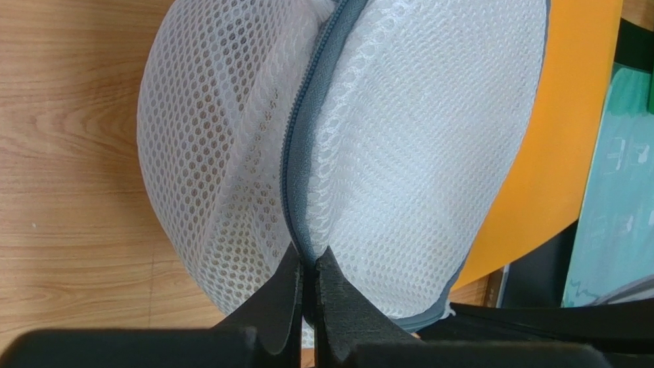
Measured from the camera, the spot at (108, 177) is 20.9 centimetres away.
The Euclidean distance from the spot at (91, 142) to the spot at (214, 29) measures 10.2 centimetres.
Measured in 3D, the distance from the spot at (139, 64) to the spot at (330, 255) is 14.5 centimetres.
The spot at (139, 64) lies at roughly 20.5 centimetres from the camera.
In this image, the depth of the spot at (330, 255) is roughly 12.7 centimetres.
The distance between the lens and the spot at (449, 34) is 14.6 centimetres.
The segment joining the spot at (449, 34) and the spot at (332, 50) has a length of 5.7 centimetres.
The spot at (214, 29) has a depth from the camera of 14.1 centimetres.
